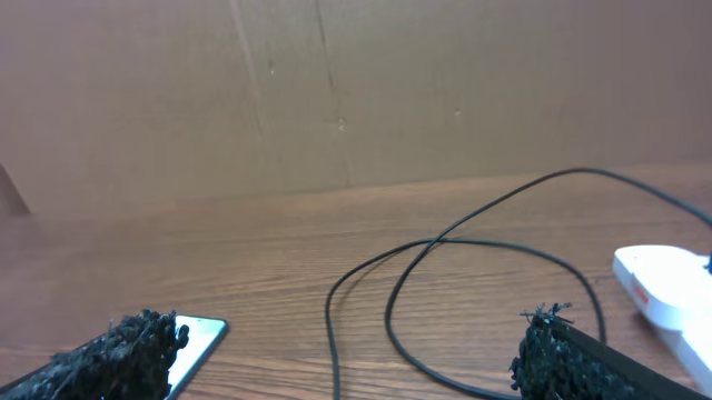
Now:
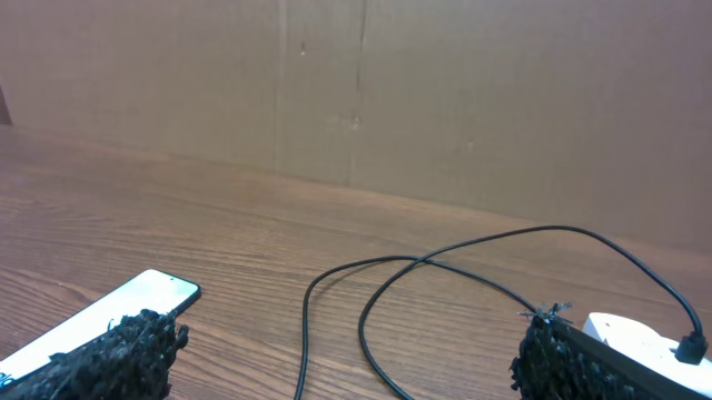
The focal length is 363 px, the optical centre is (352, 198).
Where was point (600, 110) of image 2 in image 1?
[578, 44]
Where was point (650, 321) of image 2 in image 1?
[683, 243]
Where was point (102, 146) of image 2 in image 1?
[113, 210]
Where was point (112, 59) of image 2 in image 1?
[100, 127]
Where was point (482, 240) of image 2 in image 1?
[493, 205]
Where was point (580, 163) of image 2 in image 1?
[572, 103]
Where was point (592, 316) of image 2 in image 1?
[618, 252]
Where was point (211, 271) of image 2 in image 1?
[236, 304]
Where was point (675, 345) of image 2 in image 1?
[707, 261]
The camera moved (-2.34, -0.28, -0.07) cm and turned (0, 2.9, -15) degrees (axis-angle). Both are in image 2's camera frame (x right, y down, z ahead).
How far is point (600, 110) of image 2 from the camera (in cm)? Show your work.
In image 1: (578, 44)
Lens distortion: small
With the camera's turn undone = (578, 44) rotated by (0, -2.9, 15) degrees = (584, 108)
Shift in x = 584 - 600 = -16 px
Pixels from centre = 584 - 352 = 232 px
Depth = (focal length * move right - pixels from centre * move ahead) / shift = (363 * (-2.34) - 232 * (-0.07)) / (-16) = (-849.42 - (-16.24)) / (-16) = -833.18 / (-16) = 52.1 cm
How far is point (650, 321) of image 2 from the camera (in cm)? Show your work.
In image 1: (683, 243)
Lens distortion: small
With the camera's turn undone = (683, 243) rotated by (0, -2.9, 15) degrees = (629, 319)
Shift in x = 629 - 650 = -21 px
Pixels from centre = 629 - 352 = 277 px
Depth = (focal length * move right - pixels from centre * move ahead) / shift = (363 * (-2.34) - 277 * (-0.07)) / (-21) = (-849.42 - (-19.39)) / (-21) = -830.03 / (-21) = 39.5 cm
